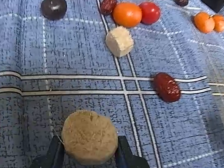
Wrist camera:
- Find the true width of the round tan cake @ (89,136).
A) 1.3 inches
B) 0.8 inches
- A
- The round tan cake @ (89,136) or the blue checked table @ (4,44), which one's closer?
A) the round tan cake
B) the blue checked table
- A
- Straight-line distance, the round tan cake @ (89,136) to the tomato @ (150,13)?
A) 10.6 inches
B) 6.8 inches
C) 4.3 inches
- B
